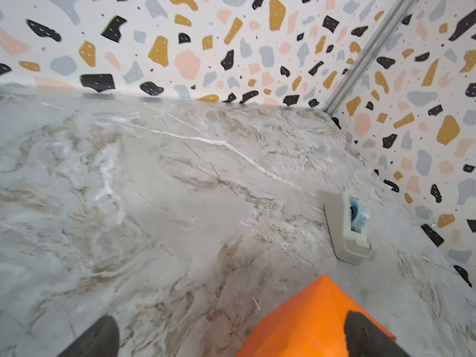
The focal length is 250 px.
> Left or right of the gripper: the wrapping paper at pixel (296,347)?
Right
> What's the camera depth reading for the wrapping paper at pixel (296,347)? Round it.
18 cm
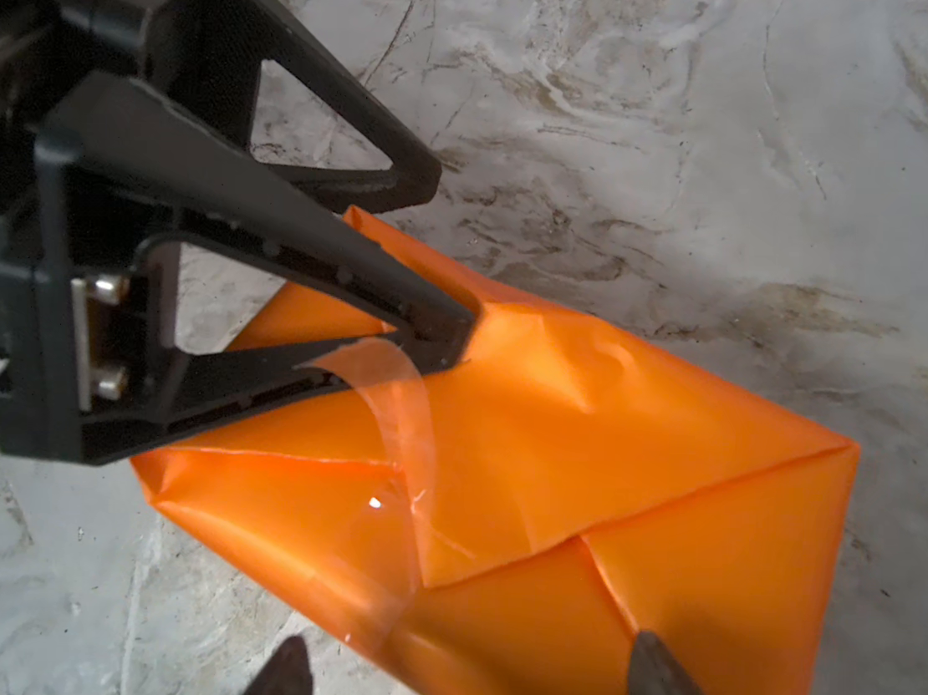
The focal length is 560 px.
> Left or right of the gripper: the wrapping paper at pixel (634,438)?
Right
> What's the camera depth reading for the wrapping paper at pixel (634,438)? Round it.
11 cm
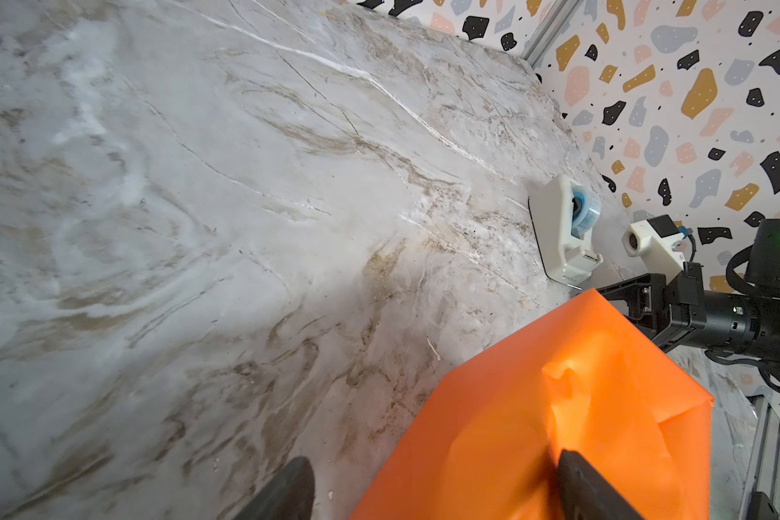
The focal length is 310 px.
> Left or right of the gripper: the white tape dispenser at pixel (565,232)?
Right
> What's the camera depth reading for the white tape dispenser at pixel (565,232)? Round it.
35 cm
